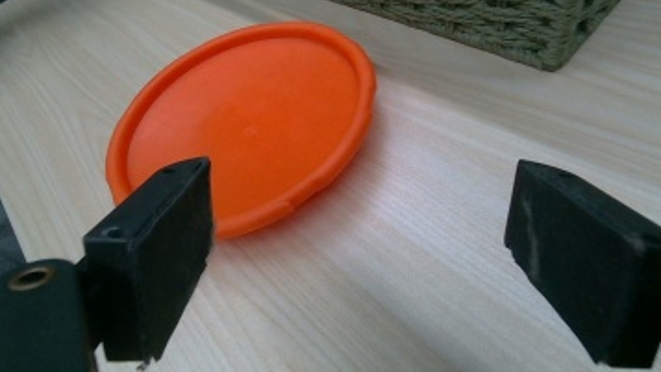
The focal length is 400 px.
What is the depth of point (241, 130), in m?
0.226
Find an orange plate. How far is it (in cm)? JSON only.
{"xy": [258, 102], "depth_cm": 23.4}
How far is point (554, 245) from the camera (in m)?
0.081
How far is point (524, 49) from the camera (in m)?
0.203
